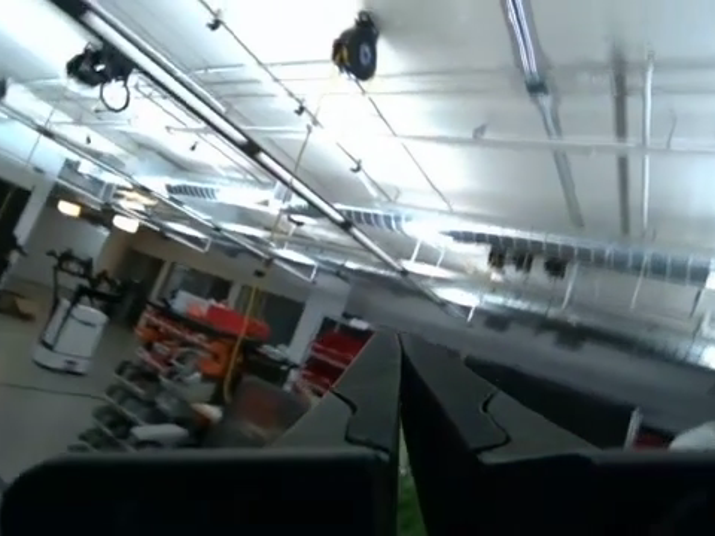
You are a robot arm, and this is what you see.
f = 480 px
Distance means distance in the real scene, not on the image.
range the point at (131,237) to the point at (402,253) = 313 centimetres.
camera-to-point at (255,148) distance = 387 centimetres.
measured distance the point at (714,316) to the point at (413,64) = 361 centimetres.
farther of the point at (131,237) and the point at (714,316) = The point at (131,237).
larger camera distance the point at (413,64) or the point at (73,328) = The point at (73,328).
depth reading for the point at (690,219) = 338 centimetres.
the point at (402,253) depth = 546 centimetres.
